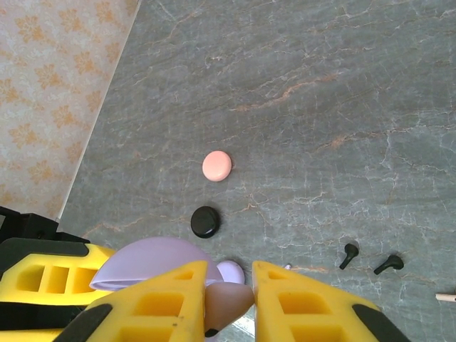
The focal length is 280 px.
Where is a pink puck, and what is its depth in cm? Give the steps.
Position in the image: (217, 162)
Edge pixels: (216, 151), (216, 181)
Size in pixels = 181 - 151 = 30 px
Actual size ≈ 4.8 cm
Depth = focal length × actual size / size in pixels = 280 × 4.8 / 30 = 44.8 cm
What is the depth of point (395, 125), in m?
0.347
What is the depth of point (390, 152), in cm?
34.3
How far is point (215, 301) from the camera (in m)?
0.087
